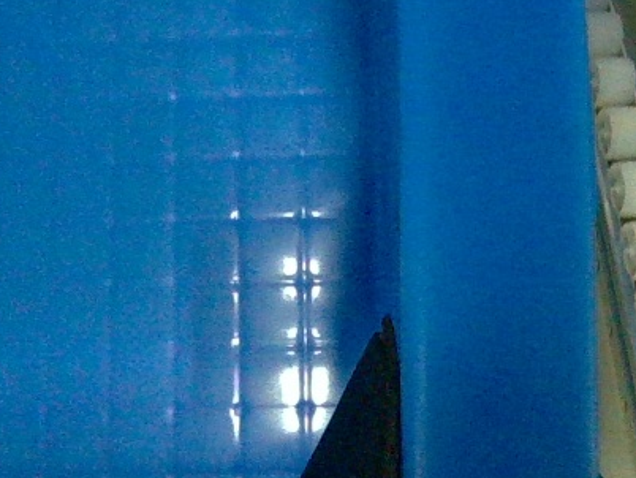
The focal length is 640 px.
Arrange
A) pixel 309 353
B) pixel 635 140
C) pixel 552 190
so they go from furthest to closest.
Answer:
1. pixel 635 140
2. pixel 309 353
3. pixel 552 190

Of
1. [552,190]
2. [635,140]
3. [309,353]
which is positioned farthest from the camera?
[635,140]

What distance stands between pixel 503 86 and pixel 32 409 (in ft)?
0.68

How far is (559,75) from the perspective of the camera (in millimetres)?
59

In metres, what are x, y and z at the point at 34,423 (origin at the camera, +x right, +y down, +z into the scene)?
(-0.093, 0.061, 0.220)

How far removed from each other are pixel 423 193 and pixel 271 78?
0.17 meters

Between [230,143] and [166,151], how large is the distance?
0.073 feet

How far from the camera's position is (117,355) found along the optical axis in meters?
0.22

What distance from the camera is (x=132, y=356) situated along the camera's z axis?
21.8cm

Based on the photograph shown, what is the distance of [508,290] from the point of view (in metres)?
0.06

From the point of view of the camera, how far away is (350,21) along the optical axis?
8.72 inches

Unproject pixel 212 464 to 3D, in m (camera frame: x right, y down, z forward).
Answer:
(-0.034, 0.073, 0.212)

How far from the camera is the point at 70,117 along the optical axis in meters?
0.23

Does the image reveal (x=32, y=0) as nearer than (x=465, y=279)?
No

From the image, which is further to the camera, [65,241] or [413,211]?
[65,241]

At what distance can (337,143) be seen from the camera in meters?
0.22

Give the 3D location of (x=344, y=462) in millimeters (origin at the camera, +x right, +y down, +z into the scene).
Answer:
(3, 23, 65)

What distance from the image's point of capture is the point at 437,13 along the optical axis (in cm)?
6.1

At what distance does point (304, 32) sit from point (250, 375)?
12.1 cm

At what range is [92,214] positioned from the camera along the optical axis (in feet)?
0.73

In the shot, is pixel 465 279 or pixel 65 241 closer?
pixel 465 279
